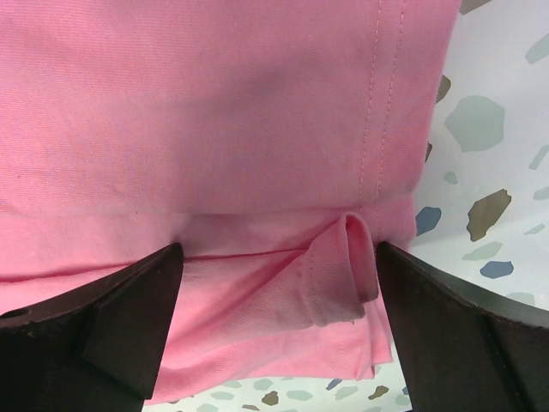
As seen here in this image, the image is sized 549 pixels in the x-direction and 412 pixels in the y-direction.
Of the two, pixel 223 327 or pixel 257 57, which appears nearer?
pixel 257 57

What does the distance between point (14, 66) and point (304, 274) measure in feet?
0.398

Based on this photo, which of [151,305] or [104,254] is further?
[104,254]

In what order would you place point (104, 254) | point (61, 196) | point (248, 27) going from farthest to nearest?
1. point (104, 254)
2. point (61, 196)
3. point (248, 27)

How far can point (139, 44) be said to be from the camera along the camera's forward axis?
0.329ft

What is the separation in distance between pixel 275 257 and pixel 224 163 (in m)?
0.049

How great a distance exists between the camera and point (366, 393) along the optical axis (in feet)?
0.749

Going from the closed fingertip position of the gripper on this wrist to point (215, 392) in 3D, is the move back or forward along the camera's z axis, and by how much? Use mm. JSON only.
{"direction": "forward", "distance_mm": 77}

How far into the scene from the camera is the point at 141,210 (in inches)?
5.30

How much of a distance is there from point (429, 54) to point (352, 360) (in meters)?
0.148

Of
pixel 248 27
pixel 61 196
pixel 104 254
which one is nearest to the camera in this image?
pixel 248 27

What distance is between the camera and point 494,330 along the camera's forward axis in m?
0.066

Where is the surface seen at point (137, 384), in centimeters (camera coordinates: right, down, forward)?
(-4.4, 5.3, 10.3)

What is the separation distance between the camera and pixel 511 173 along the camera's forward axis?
12.9 centimetres

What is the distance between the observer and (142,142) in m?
0.118

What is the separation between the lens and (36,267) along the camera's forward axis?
15.3cm

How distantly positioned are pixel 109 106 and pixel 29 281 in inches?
4.01

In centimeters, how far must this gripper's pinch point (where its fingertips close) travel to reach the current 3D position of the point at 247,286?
2.3

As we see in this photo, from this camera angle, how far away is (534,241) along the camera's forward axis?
0.149 m

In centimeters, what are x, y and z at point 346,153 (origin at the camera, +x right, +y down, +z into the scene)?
(2.3, -2.1, 12.0)

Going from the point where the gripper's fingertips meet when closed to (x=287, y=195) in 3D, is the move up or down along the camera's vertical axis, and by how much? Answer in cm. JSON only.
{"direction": "up", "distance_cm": 2.4}

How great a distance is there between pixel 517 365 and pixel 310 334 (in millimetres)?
121

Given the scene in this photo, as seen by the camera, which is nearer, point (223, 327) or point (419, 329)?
point (419, 329)

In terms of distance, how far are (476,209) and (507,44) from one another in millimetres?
63

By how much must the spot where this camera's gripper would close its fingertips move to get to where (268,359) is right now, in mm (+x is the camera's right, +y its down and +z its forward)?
(-5, 61, 30)

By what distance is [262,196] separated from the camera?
0.424 ft

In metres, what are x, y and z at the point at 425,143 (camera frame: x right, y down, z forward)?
(0.052, -0.024, 0.120)
